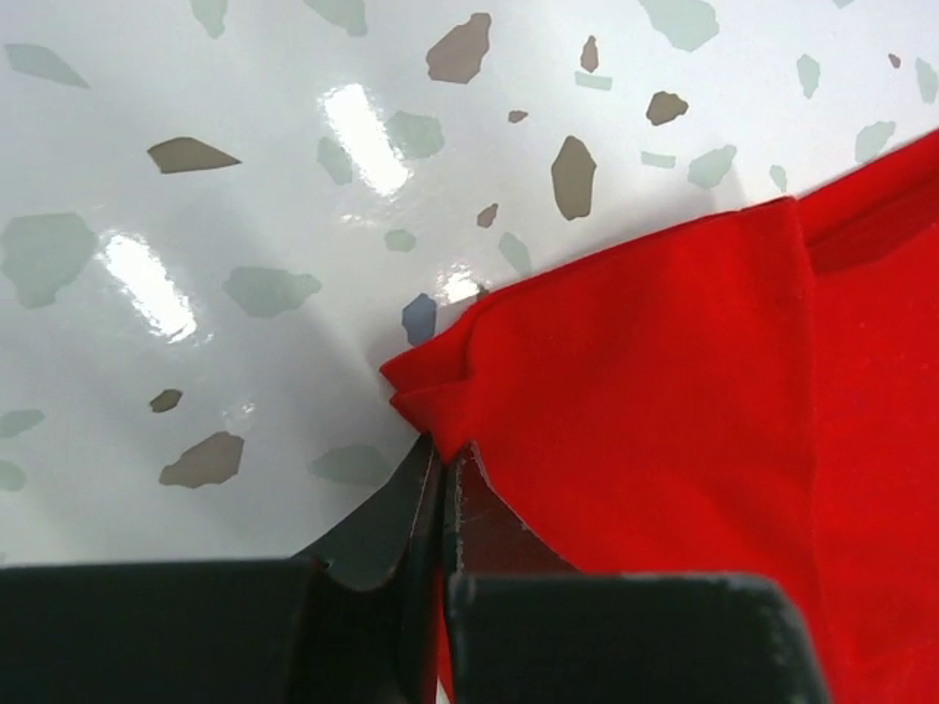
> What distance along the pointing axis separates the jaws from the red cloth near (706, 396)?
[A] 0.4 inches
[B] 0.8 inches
B
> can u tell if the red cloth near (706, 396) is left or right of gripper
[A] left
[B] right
B
